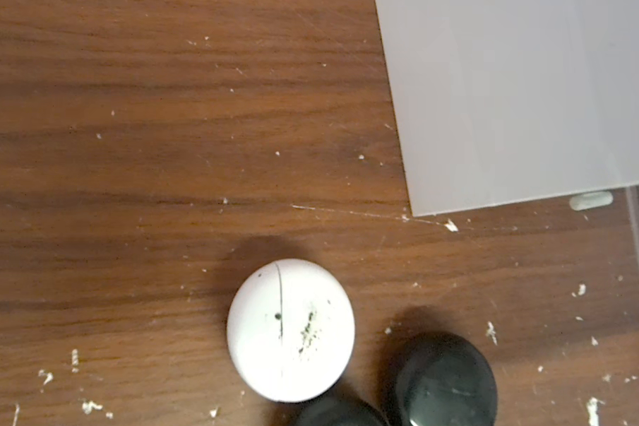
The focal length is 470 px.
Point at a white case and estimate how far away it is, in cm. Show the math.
Position in the image: (290, 330)
Edge pixels: (227, 330), (354, 330)
Size in the image = 354 - 227 = 127 px
Real size ~ 4.8 cm
Depth = focal length * real size / size in the image = 470 * 4.8 / 127 = 17.8 cm
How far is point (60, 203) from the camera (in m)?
0.176
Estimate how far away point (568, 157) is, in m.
0.137
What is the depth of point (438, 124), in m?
0.191
